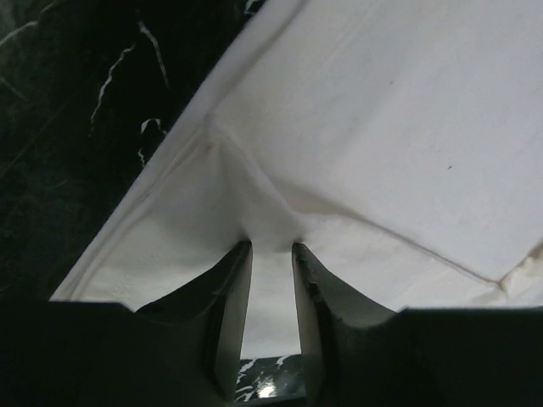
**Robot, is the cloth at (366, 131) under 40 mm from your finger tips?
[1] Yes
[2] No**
2

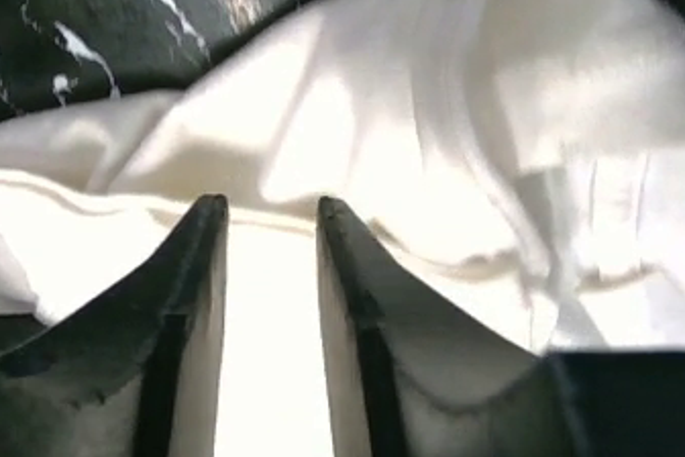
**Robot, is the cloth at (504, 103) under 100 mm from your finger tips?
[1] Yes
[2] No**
1

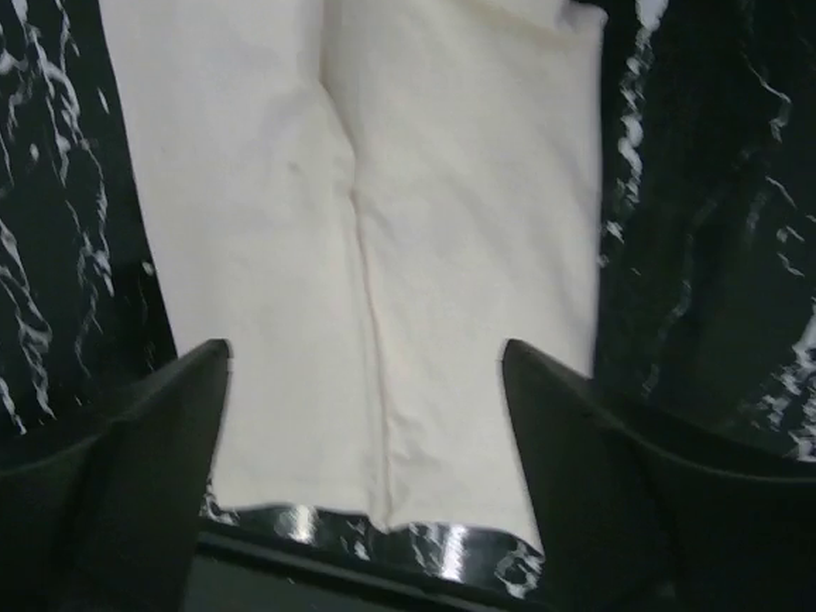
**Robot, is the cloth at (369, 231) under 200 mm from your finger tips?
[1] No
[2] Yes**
2

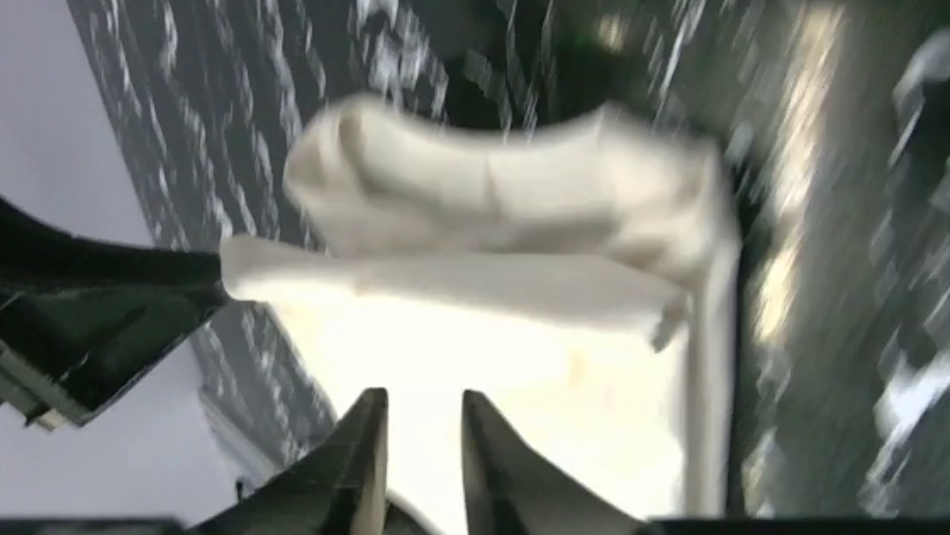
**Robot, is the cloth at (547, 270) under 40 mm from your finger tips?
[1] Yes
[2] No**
2

